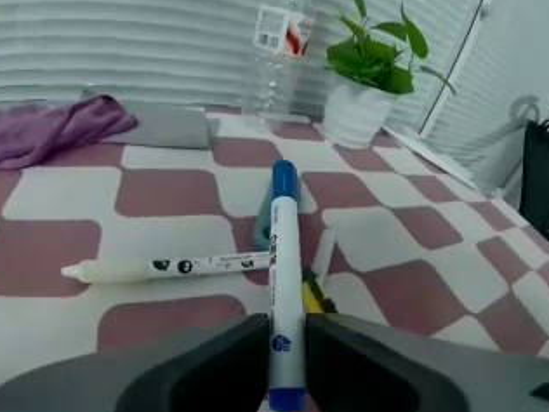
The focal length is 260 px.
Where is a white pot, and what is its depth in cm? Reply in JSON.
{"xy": [358, 108], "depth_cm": 34.4}
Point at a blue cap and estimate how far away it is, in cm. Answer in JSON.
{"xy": [285, 398], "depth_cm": 9.2}
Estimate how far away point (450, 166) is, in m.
0.463
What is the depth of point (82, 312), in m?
0.119
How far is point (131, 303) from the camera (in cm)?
13.4
